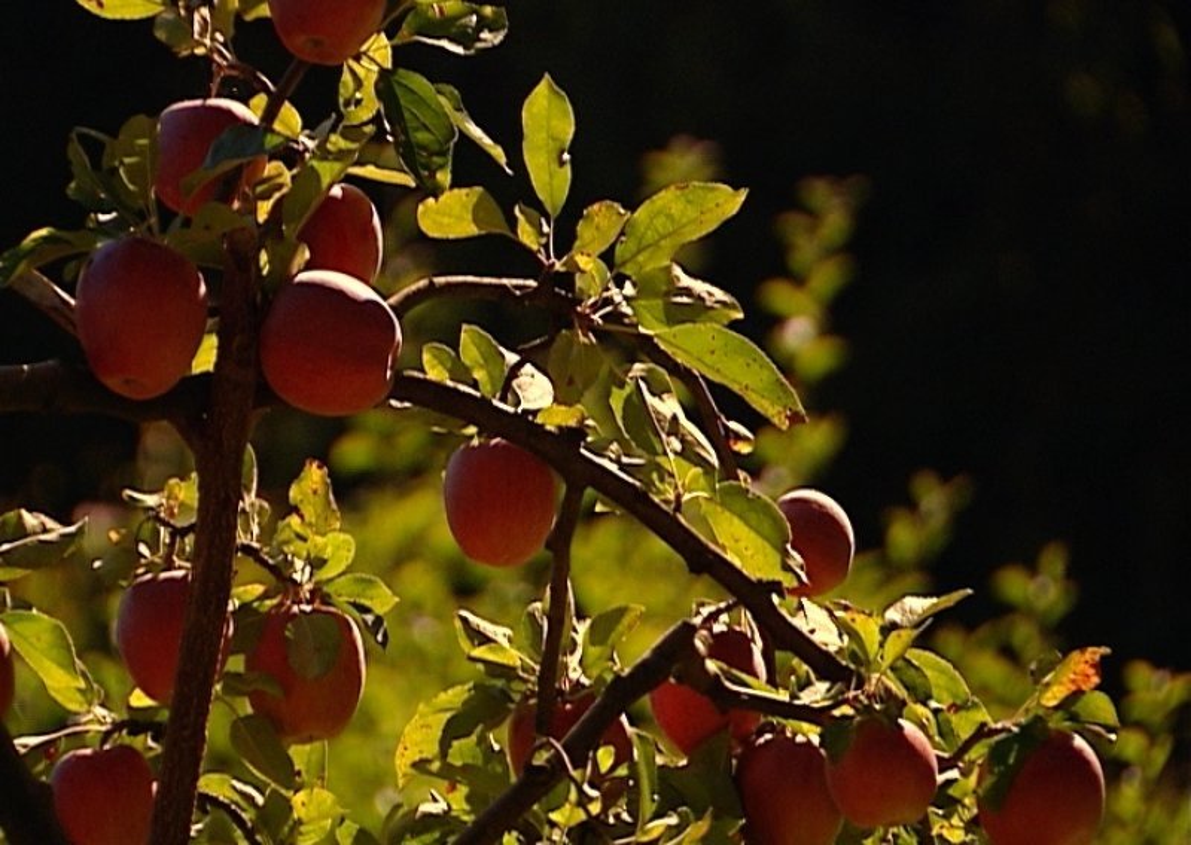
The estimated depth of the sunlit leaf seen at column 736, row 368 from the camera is 1.8 m.
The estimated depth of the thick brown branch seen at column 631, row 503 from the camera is 1.7 m.
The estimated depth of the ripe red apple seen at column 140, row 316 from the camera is 1.6 m.
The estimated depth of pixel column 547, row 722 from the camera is 1.8 m.
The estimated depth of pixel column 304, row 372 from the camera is 1.6 m.
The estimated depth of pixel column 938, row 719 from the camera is 1.8 m.
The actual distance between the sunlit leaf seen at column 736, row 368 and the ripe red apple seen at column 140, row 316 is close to 0.3 m.
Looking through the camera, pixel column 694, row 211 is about 1.8 m away.
